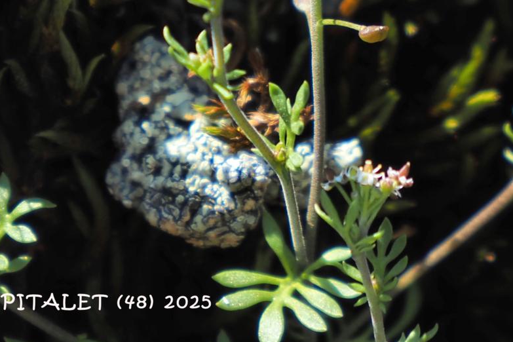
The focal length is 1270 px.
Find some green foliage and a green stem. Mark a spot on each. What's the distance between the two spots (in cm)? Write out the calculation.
Green foliage: pixel (287, 289), depth ≈ 10.5 cm
Green stem: pixel (316, 70), depth ≈ 10.3 cm
Offset across the image ≈ 1.8 cm
Depth offset = 10.5 - 10.3 = 0.2 cm
Distance = √(offset across the image² + depth offset²) = √(1.8² + 0.2²) = 1.8 cm
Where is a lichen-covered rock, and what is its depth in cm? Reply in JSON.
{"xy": [190, 156], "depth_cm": 11.7}
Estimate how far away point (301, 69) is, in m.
0.130
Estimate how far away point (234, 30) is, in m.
0.126
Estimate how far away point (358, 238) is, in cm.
10.3
